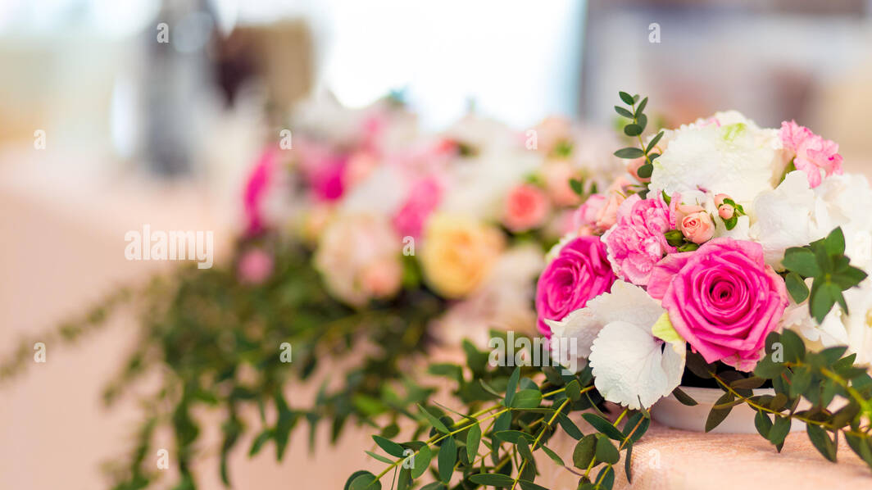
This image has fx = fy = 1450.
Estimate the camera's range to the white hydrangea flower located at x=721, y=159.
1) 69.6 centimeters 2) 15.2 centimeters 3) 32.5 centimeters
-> 1
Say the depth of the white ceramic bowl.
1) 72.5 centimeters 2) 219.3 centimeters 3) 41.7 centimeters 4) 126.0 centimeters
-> 1
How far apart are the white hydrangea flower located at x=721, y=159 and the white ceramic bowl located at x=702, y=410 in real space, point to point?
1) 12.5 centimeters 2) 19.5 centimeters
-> 1
